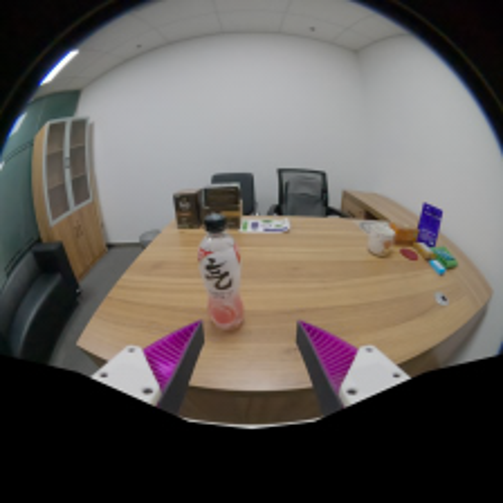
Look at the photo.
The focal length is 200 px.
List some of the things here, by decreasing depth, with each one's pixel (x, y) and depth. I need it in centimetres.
1. black office chair: [245, 180], 159.6 cm
2. black office chair: [299, 191], 139.2 cm
3. wooden cabinet: [355, 205], 132.0 cm
4. dark brown box: [187, 200], 70.8 cm
5. dark brown box: [227, 194], 68.7 cm
6. orange box: [403, 234], 62.1 cm
7. dark red round object: [412, 254], 56.8 cm
8. white cup: [380, 236], 53.3 cm
9. plastic drink bottle: [218, 257], 26.7 cm

